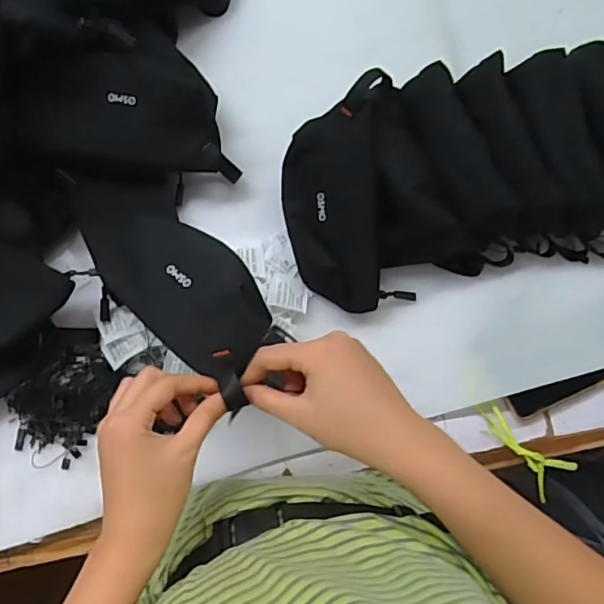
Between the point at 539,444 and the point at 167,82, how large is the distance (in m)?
0.508

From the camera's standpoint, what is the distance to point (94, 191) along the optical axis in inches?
21.11

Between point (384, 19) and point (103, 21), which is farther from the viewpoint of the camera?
point (384, 19)

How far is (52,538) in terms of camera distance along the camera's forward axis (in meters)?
0.527

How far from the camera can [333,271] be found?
0.518 m

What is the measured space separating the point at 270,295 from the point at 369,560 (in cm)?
28.3

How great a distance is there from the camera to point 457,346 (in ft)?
1.751

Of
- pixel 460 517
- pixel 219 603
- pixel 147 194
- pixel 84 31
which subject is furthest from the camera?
pixel 147 194

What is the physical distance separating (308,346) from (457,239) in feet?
0.731

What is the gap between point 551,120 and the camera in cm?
48.6

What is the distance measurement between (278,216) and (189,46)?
219 millimetres

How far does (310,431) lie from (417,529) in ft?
0.332

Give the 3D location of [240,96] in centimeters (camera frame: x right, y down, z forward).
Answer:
(-6.9, -22.9, 58.9)

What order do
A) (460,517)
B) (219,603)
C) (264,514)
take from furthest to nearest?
(264,514), (460,517), (219,603)

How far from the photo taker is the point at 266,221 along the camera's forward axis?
0.556 meters

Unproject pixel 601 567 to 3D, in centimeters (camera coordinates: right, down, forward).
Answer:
(19.0, 16.9, 33.6)

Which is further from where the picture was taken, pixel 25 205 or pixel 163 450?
pixel 25 205

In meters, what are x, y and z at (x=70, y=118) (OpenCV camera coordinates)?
(-0.222, -0.176, 0.506)

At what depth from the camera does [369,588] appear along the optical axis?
26.9 centimetres

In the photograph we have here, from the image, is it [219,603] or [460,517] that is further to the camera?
[460,517]

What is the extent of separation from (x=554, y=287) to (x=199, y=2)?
19.12 inches

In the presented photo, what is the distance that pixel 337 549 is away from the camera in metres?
0.315

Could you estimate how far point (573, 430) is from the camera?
20.82 inches
